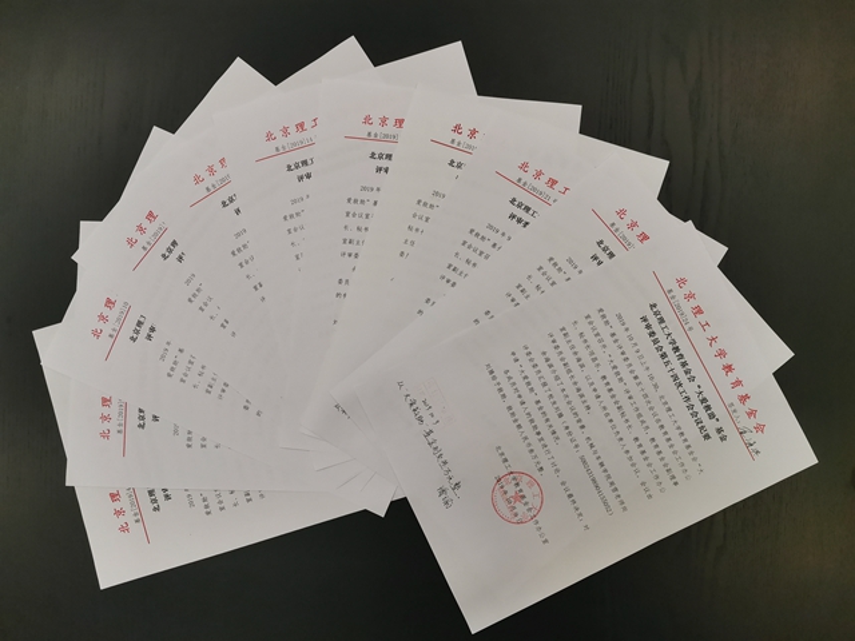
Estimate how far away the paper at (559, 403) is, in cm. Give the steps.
Edges: (415, 508), (752, 340)
Actual size ≈ 29.4 cm
Apparent size = √((752 - 415)² + (508 - 340)²) = 377 px
Focal length ≈ 640 px
Distance from the camera = focal length · actual size / apparent size = 640 · 29.4 / 377 = 49.9 cm
